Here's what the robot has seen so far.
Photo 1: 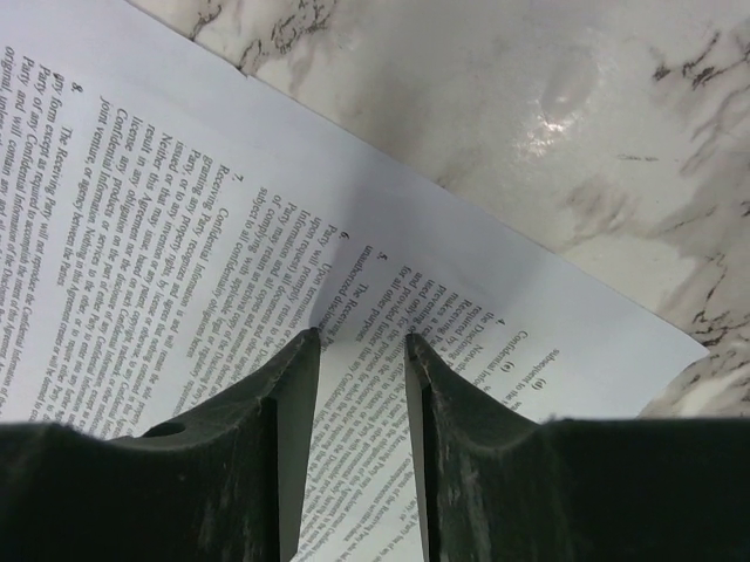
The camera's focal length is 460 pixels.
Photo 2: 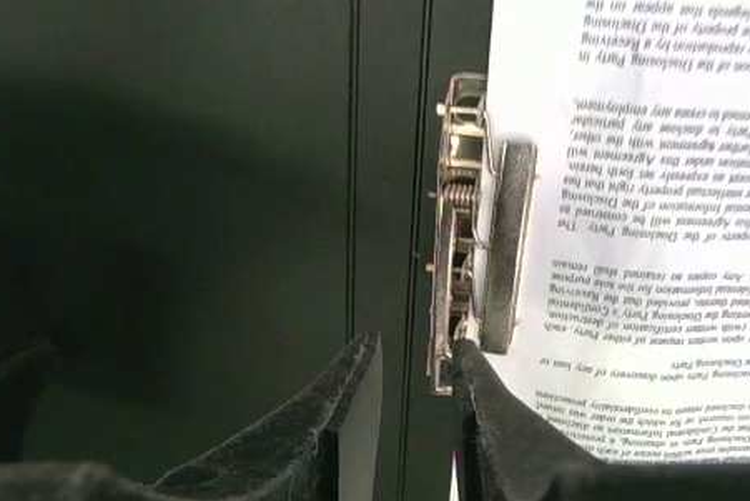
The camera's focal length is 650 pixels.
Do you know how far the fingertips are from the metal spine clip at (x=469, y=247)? Approximately 2.2 in
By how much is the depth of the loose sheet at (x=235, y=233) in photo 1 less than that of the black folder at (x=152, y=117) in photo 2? 2.0 in
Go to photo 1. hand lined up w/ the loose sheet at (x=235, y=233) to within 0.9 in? No
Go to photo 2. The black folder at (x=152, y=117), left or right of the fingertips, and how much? Left 3.1 in
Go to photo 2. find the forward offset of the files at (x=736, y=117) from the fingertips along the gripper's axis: Approximately 2.5 in
